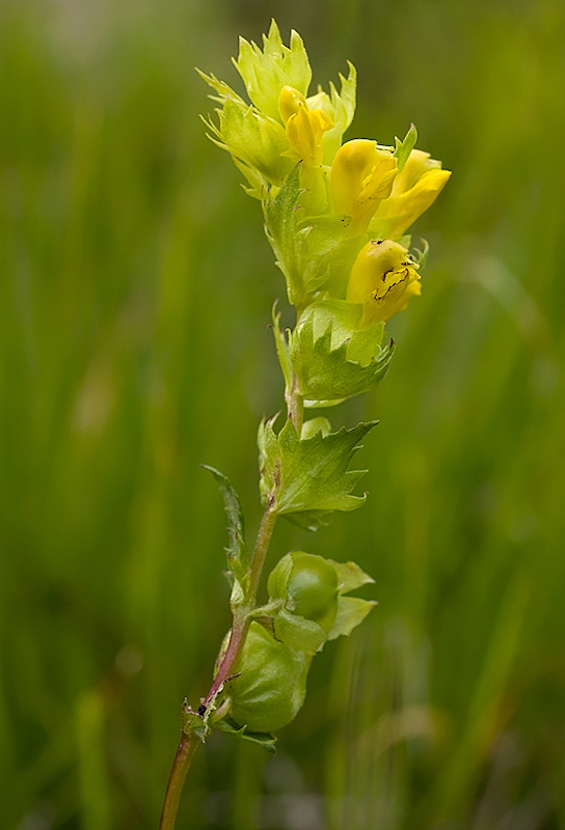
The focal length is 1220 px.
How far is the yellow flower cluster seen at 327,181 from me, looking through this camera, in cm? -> ~17.9 cm.
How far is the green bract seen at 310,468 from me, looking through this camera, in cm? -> ~17.2 cm.
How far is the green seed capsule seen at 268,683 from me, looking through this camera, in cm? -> ~17.4 cm.
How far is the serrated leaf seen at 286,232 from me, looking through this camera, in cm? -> ~17.3 cm.
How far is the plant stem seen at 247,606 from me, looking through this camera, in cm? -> ~16.9 cm.
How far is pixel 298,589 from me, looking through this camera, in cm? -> ~17.2 cm.
